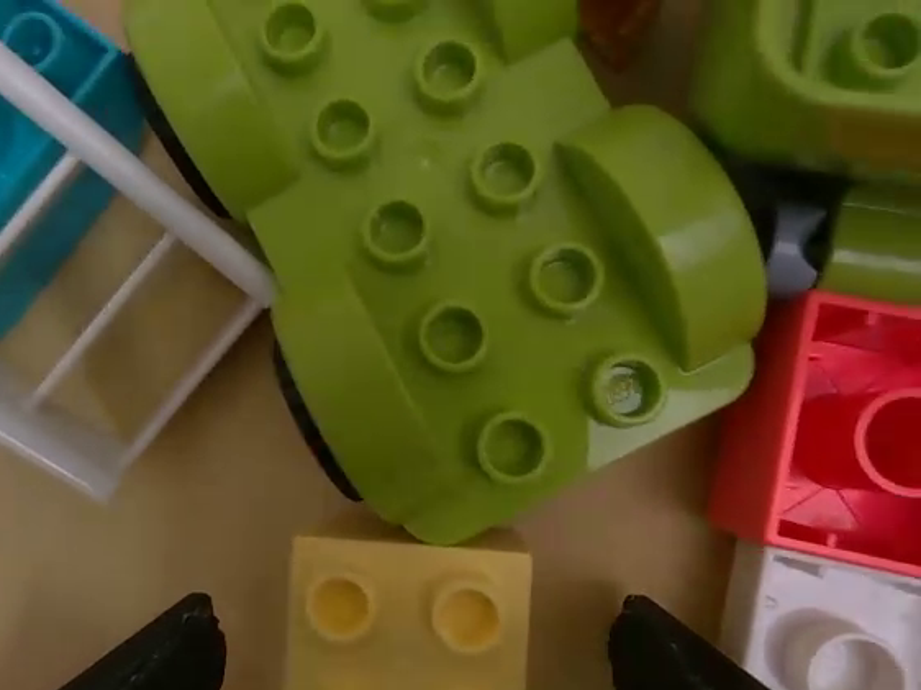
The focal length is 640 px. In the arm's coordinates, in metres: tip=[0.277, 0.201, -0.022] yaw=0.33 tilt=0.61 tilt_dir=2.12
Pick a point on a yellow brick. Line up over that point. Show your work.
Yellow brick: at (408, 654)
Going straight down, the gripper lands at: (413, 631)
Gap right in the picture: about 0.001 m
Gap up in the picture: about -0.001 m
Picture right, in the arm's axes = (cos(yaw), sin(yaw)) = (cos(0.33), sin(0.33)) = (0.946, 0.324)
Picture up, in the arm's axes = (-sin(yaw), cos(yaw)) = (-0.324, 0.946)
Move = gap right * picture right + gap up * picture up = 0.001 * (0.946, 0.324) + (-0.001) * (-0.324, 0.946) = (0.001, -0.001) m
Target = tip + move = (0.277, 0.201) + (0.001, -0.001) = (0.278, 0.200) m
Length of the move = sqrt(0.001^2 + (-0.001)^2) = 0.001 m
Lined up before moving (within 0.02 m)? 0.001 < 0.02, so yes
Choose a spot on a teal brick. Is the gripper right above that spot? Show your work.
Teal brick: at (84, 82)
Going straight down, the gripper lands at: (413, 631)
Gap right in the picture: about -0.048 m
Gap up in the picture: about 0.083 m
Picture right, in the arm's axes = (cos(yaw), sin(yaw)) = (cos(0.33), sin(0.33)) = (0.946, 0.324)
Picture up, in the arm's axes = (-sin(yaw), cos(yaw)) = (-0.324, 0.946)
Move = gap right * picture right + gap up * picture up = -0.048 * (0.946, 0.324) + 0.083 * (-0.324, 0.946) = (-0.072, 0.063) m
Target = tip + move = (0.277, 0.201) + (-0.072, 0.063) = (0.205, 0.264) m
Length of the move = sqrt((-0.072)^2 + 0.063^2) = 0.096 m
Lined up (within 0.02 m)? 0.096 >= 0.02, so no
